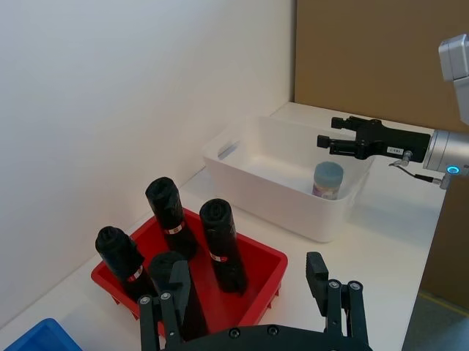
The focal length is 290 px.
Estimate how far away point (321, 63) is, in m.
0.893
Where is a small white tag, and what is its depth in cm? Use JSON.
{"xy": [396, 150], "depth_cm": 40.8}
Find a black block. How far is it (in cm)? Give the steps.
Position in the image: (223, 237)
Edges: (208, 250), (237, 244)
Apparent size = √((237 - 208)² + (250 - 244)²) = 30 px
Actual size ≈ 3.9 cm
Distance from the camera = focal length × actual size / apparent size = 290 × 3.9 / 30 = 37.7 cm
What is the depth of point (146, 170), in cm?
58.9
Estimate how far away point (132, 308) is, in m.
0.380
